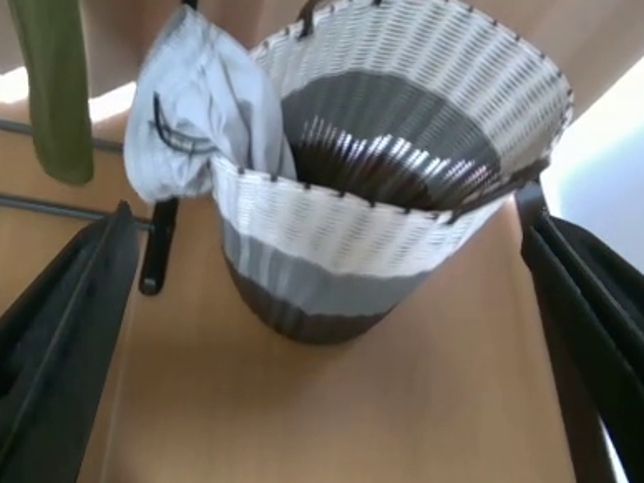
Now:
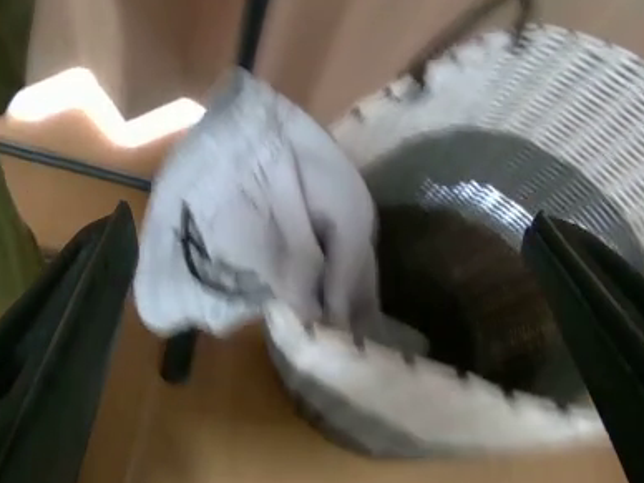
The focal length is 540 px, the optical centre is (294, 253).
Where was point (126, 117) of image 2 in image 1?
[96, 94]
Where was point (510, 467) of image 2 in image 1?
[432, 353]
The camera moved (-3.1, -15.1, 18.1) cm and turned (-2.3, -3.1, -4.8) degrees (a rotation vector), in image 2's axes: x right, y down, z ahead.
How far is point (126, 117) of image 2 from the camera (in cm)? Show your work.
In image 1: (96, 94)
Lens distortion: small
With the camera's turn undone = (96, 94) rotated by (2.3, 3.1, 4.8) degrees = (141, 58)
Shift in y = 58 - 117 = -59 px
Pixels from centre = 58 - 253 = -195 px
Depth = (focal length * move down - pixels from centre * move ahead) / shift = (540 * (-15.1) - (-195) * 18.1) / (-59) = (-8154 - (-3529.5)) / (-59) = -4624.5 / (-59) = 78.4 cm
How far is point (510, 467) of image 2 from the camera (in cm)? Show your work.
In image 1: (432, 353)
Lens distortion: small
With the camera's turn undone = (432, 353) rotated by (2.3, 3.1, 4.8) degrees = (454, 345)
Shift in y = 345 - 467 = -122 px
Pixels from centre = 345 - 253 = 92 px
Depth = (focal length * move down - pixels from centre * move ahead) / shift = (540 * (-15.1) - 92 * 18.1) / (-122) = (-8154 - 1665.2) / (-122) = -9819.2 / (-122) = 80.5 cm
